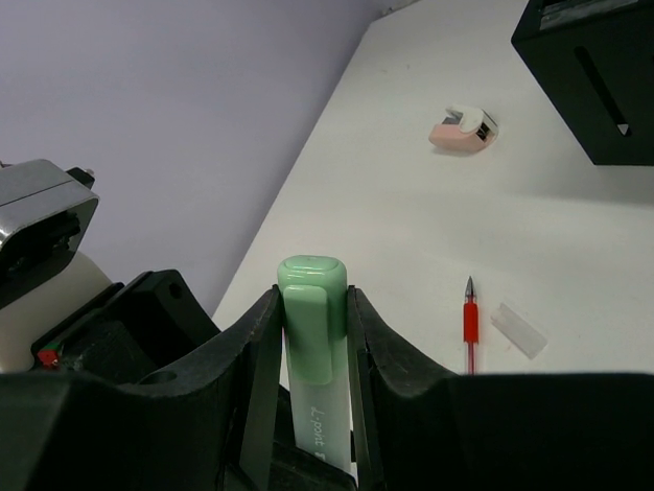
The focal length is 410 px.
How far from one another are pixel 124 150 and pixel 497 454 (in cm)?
64.5

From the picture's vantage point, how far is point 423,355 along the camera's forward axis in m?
0.09

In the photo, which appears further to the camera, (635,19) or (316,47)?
(316,47)

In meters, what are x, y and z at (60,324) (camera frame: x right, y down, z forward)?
(-0.101, 0.030, 0.155)

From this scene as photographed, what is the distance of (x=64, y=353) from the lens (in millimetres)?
140

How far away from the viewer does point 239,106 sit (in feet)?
2.15

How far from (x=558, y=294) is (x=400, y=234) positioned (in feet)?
0.56

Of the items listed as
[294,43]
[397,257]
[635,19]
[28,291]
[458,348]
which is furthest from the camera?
[294,43]

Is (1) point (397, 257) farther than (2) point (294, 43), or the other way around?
(2) point (294, 43)

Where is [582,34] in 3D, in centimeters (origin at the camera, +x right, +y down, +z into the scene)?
(12.5, -10.3, 19.9)

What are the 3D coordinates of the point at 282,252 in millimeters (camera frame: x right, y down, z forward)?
(-62, 10, 585)

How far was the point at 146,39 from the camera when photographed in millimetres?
573

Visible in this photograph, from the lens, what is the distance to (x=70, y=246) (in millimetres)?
156

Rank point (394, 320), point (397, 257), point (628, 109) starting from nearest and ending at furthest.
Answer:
point (628, 109) < point (394, 320) < point (397, 257)

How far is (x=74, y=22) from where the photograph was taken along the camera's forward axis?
0.53 m

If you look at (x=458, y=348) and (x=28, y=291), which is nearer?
(x=28, y=291)

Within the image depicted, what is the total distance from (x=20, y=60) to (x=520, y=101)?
0.58 metres

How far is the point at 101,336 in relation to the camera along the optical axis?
14.4cm

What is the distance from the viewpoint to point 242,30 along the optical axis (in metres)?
0.64

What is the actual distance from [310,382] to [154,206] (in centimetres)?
53.7

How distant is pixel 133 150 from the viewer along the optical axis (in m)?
0.59

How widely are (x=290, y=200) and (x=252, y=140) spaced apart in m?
0.12

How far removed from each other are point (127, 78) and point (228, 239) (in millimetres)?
273
